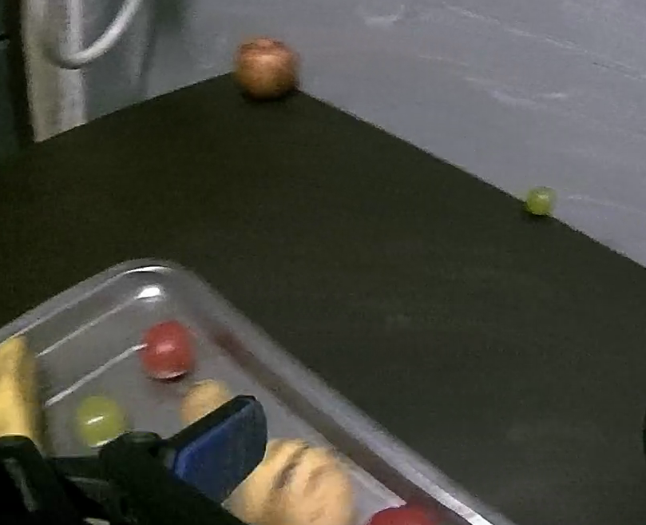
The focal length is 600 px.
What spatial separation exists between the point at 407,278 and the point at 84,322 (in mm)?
222

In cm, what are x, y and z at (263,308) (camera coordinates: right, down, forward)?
(-3.8, 2.9, 37.8)

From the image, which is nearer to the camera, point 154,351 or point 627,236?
point 154,351

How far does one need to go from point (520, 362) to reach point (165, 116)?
0.393 m

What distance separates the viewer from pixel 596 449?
0.313 m

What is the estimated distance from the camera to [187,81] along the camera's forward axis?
2.481ft

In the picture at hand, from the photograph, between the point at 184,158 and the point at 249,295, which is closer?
the point at 249,295

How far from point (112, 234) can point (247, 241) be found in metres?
0.101

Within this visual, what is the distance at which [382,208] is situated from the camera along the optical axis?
47.5 centimetres

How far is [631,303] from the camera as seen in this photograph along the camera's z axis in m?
0.418

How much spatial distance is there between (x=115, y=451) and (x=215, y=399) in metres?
0.193

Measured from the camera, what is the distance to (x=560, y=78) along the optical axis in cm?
44.0

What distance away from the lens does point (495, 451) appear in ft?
1.020

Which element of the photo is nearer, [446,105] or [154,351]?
[154,351]

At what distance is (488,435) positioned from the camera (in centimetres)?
31.9

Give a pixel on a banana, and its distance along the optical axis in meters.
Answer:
[10,392], 0.264 meters

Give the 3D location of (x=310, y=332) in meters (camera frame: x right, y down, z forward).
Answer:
(-0.008, 0.043, 0.367)

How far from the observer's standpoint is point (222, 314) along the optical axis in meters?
0.348

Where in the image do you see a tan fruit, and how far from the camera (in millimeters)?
(298, 496), 228 millimeters
